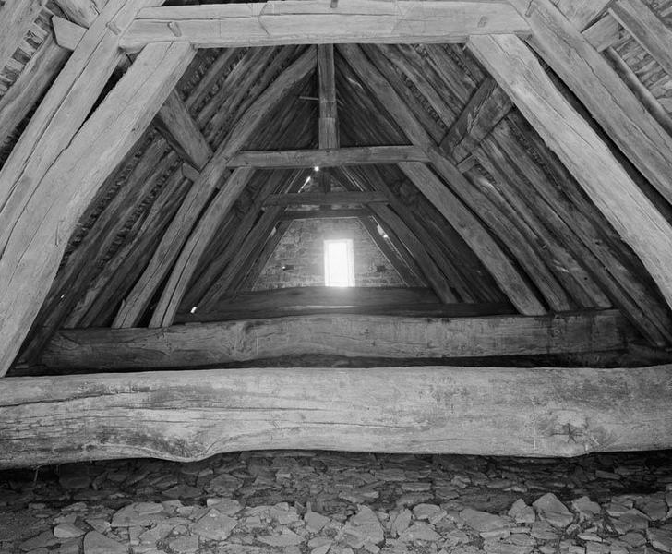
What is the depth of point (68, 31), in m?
2.086
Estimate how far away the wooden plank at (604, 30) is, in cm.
196.5
